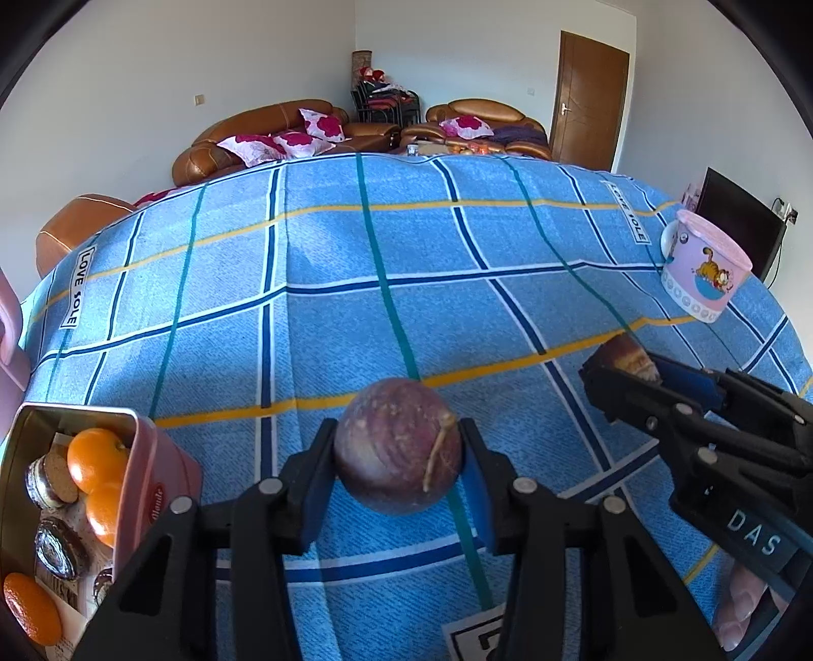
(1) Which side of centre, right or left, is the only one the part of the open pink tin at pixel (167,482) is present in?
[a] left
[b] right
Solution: a
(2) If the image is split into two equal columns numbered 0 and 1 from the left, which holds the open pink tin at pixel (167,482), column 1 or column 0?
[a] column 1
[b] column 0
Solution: b
